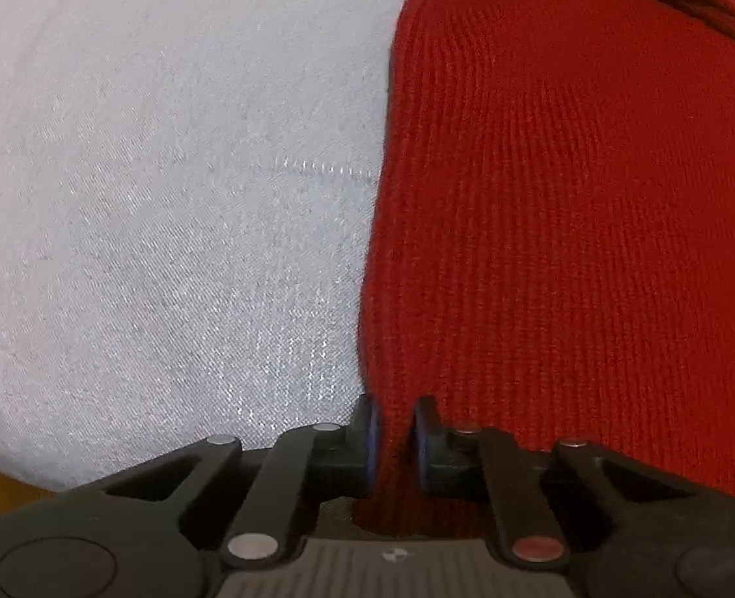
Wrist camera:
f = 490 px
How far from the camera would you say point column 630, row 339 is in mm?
166
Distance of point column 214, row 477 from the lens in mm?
80
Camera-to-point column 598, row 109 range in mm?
208
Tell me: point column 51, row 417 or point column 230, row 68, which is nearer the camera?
point column 51, row 417
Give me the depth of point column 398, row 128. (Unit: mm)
196
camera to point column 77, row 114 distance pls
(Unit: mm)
203
